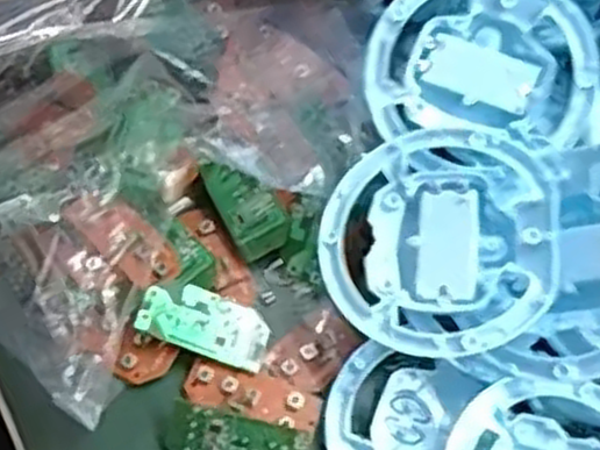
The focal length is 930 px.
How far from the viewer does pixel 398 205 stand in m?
0.447

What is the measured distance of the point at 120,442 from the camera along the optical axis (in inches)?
16.39

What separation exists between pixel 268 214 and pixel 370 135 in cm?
6.3

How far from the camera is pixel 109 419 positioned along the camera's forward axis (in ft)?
1.370

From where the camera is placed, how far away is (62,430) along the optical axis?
0.413 meters

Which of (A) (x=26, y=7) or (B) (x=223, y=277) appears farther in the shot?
(B) (x=223, y=277)

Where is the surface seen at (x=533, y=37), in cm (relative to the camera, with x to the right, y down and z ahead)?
(11.1, -9.2, 46.7)

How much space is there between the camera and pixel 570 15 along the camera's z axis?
18.18 inches

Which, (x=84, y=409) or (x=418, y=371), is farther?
(x=418, y=371)

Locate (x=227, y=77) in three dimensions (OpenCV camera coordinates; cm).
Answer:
(-3.8, -7.6, 47.4)

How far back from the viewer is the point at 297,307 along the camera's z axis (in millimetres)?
458

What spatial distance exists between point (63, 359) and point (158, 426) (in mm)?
55

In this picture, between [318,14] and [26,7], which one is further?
[318,14]

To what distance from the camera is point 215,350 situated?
433 millimetres

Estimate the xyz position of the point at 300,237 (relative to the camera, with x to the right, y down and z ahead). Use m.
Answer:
(-0.001, 0.006, 0.466)

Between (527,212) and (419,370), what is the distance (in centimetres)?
8.7

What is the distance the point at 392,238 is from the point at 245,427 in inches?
4.30

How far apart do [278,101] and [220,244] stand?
0.273 feet

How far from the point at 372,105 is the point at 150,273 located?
0.135m

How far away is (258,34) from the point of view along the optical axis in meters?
0.462

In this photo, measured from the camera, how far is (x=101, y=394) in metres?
0.411
